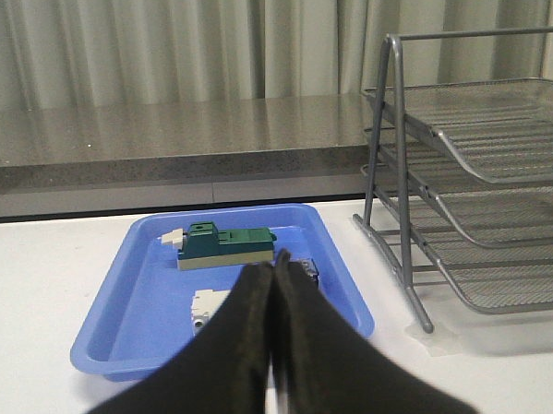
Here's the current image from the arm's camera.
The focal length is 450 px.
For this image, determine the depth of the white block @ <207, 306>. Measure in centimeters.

approx. 42.0 centimeters

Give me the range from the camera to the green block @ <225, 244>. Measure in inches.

approx. 21.8 inches

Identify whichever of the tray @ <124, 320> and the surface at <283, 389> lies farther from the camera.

the tray @ <124, 320>

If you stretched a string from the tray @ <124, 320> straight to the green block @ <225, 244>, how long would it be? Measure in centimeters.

approx. 14.6 centimeters

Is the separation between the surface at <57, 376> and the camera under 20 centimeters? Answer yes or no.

no

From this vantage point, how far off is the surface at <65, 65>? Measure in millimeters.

approx. 1148 millimeters

